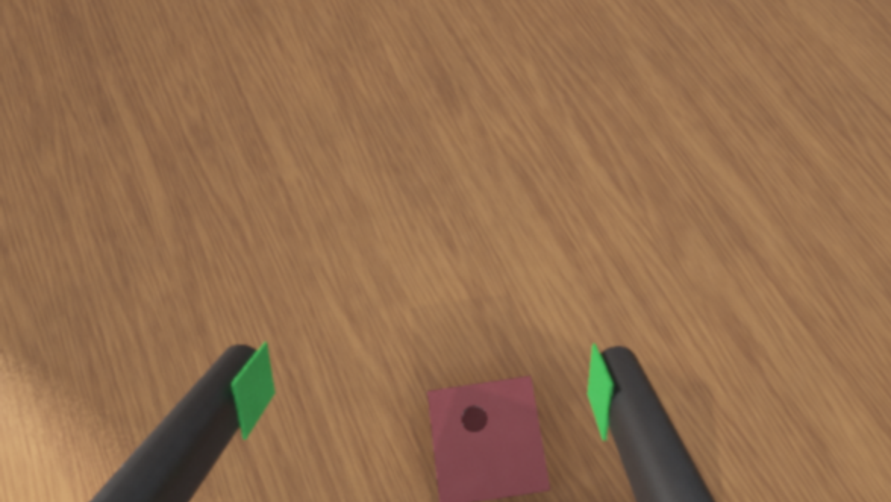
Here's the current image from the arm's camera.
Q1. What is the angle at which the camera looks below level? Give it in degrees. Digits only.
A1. 67

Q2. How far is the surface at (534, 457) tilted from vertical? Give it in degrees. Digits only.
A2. 90

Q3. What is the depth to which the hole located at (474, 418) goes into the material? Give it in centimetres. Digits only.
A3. 1

